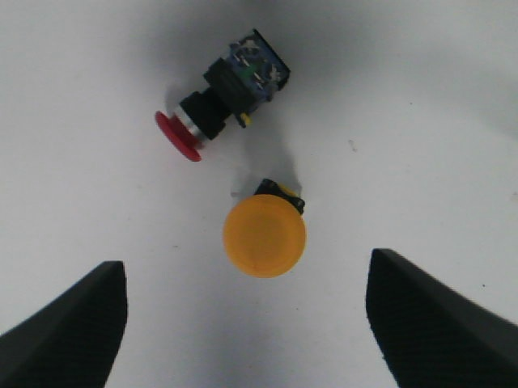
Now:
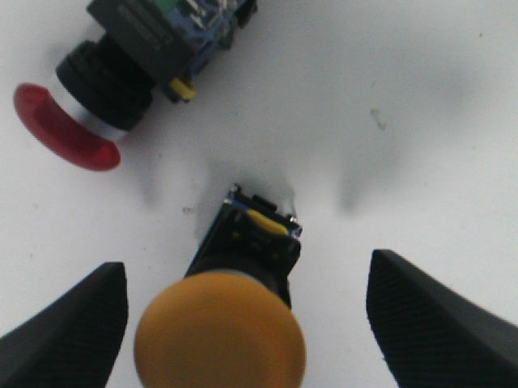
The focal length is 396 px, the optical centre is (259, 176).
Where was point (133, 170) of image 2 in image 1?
[204, 168]
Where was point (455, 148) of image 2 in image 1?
[397, 165]
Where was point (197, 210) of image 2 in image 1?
[240, 195]
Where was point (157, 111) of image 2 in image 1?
[223, 133]
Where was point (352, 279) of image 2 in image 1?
[335, 245]
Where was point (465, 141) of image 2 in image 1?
[403, 161]
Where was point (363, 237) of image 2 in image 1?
[342, 218]
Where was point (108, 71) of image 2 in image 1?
[208, 106]
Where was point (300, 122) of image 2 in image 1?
[307, 144]
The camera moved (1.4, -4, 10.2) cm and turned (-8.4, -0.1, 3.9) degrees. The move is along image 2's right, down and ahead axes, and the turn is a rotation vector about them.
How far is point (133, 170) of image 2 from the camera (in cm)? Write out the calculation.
In image 1: (204, 168)
Lens distortion: small
Without the rotation = (204, 168) rotated by (8.4, 0.1, -3.9) degrees = (202, 113)
Parallax in x = 202 - 133 = 69 px
Pixels from centre = 202 - 259 = -57 px
Depth = (focal length * move right - pixels from centre * move ahead) / parallax = (396 * 1.4 - (-57) * 10.2) / 69 = (554.4 - (-581.4)) / 69 = 1135.8 / 69 = 16.5 cm
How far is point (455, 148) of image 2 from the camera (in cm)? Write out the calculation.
In image 1: (397, 165)
Lens distortion: small
Without the rotation = (397, 165) rotated by (8.4, 0.1, -3.9) degrees = (397, 97)
Parallax in x = 397 - 455 = -58 px
Pixels from centre = 397 - 259 = 138 px
Depth = (focal length * move right - pixels from centre * move ahead) / parallax = (396 * 1.4 - 138 * 10.2) / (-58) = (554.4 - 1407.6) / (-58) = -853.2 / (-58) = 14.7 cm
